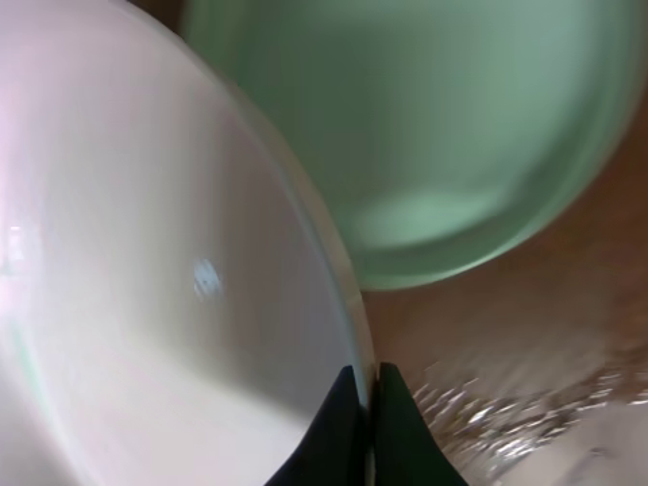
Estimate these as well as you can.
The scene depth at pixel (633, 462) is 16.7 centimetres.
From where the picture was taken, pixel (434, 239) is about 18.7 centimetres away.
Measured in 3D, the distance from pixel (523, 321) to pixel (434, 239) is 5.2 centimetres.
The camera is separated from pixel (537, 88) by 16.8 centimetres.
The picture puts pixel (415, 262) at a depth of 18.7 centimetres.
